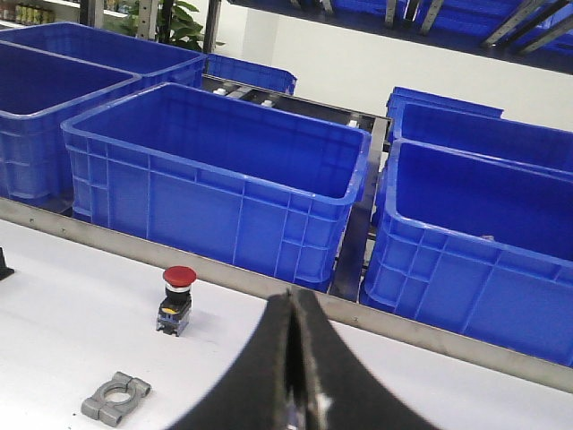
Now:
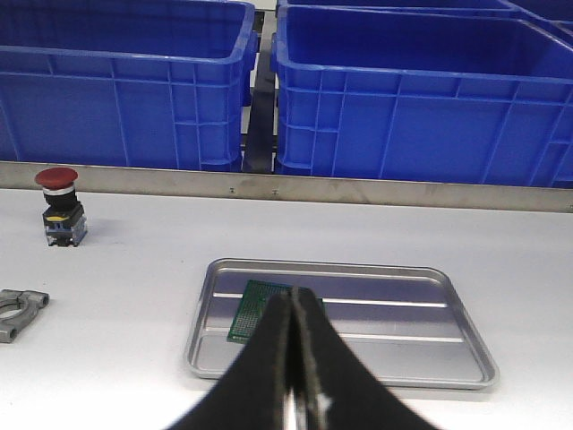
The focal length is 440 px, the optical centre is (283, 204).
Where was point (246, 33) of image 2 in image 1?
[361, 170]
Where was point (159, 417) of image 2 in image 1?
out of view
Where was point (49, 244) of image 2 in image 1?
[157, 328]
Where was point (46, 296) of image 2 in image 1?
[149, 387]
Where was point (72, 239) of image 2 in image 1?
[176, 330]
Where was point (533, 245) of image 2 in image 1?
out of view
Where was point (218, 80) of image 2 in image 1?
[328, 214]
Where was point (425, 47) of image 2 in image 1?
[529, 201]
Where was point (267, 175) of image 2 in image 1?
[352, 302]
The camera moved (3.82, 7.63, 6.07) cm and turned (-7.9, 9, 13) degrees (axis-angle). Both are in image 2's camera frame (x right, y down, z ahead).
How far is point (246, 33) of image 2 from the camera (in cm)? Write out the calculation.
In image 1: (361, 170)
Lens distortion: small
Without the rotation = (361, 170) rotated by (7.9, -9, -13) degrees = (276, 100)
Disparity in y = 100 − 33 = 67 px
Pixels from centre = 100 − 204 = -104 px
Depth = (focal length × move down − pixels from centre × move ahead) ÷ disparity = (440 × 7.63 − (-104) × 6.07) ÷ 67 = (3357.2 − (-631.28)) ÷ 67 = 3988.48 ÷ 67 = 59.5 cm
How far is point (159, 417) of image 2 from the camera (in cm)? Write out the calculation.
In image 1: out of view, so can't triangulate
Depth ≈ 29.5 cm
